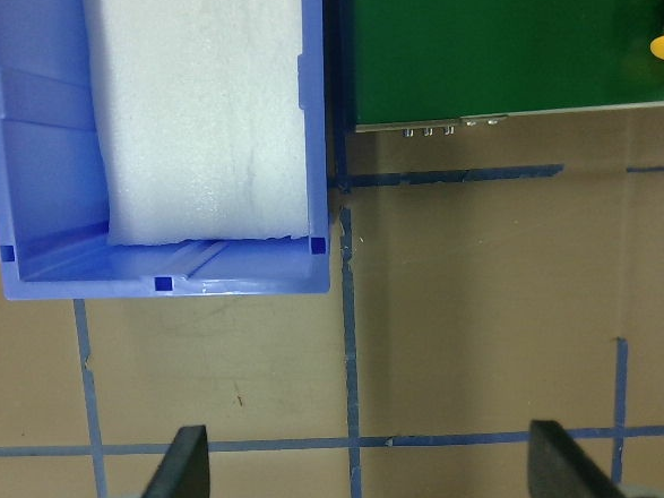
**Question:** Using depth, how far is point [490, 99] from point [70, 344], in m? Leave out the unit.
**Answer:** 0.407

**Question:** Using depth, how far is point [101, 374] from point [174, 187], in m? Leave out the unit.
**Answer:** 0.194

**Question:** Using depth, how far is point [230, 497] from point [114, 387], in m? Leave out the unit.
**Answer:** 0.149

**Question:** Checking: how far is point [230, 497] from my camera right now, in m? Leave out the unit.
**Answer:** 0.493

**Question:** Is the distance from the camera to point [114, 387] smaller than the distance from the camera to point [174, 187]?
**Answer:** No.

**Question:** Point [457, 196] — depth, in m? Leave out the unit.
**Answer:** 0.445

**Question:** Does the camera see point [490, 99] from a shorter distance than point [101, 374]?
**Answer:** Yes.

